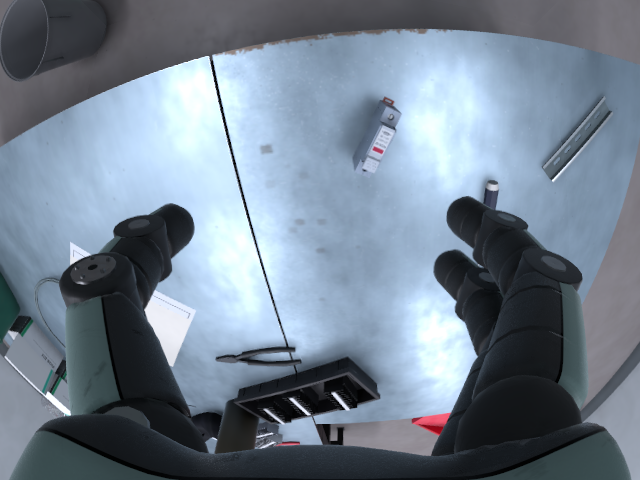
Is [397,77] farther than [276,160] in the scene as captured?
No

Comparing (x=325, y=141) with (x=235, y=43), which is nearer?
(x=325, y=141)

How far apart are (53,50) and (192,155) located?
61.5cm

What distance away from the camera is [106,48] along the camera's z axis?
680mm

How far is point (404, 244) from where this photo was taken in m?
0.435

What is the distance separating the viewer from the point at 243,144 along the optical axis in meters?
0.363

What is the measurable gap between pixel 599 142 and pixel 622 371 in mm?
2745

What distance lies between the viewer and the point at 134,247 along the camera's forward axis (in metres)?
0.105

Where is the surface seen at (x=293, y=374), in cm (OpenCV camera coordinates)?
(-5.6, 28.6, 63.0)

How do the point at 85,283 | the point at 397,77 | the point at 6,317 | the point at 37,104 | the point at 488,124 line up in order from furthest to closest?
1. the point at 37,104
2. the point at 6,317
3. the point at 488,124
4. the point at 397,77
5. the point at 85,283

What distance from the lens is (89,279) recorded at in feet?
0.254

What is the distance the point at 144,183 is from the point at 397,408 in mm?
755

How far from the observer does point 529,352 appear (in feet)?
0.162

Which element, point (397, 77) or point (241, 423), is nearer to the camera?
point (397, 77)

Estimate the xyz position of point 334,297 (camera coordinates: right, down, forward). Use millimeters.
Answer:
(23, 91, 497)

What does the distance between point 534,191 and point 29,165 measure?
0.811 metres

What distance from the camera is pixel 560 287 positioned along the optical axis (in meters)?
0.070

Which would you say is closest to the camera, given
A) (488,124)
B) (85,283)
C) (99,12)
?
(85,283)

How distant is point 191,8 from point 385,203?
753 mm

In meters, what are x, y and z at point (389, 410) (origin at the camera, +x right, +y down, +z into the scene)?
(0.180, 0.443, 0.727)

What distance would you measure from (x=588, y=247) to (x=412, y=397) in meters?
0.521

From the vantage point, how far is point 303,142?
0.360 metres

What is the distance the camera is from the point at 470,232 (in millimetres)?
130
